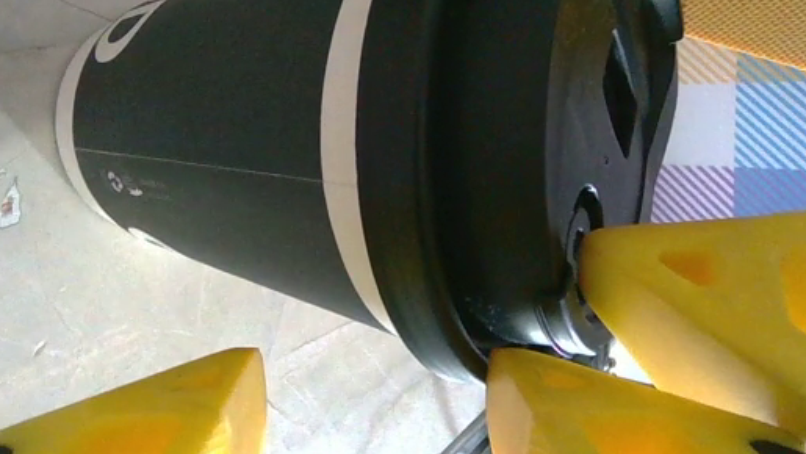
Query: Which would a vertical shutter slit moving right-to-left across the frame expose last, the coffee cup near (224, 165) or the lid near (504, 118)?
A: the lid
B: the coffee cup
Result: B
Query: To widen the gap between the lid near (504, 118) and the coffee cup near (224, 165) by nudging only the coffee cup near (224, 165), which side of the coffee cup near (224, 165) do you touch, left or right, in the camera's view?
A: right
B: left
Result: A
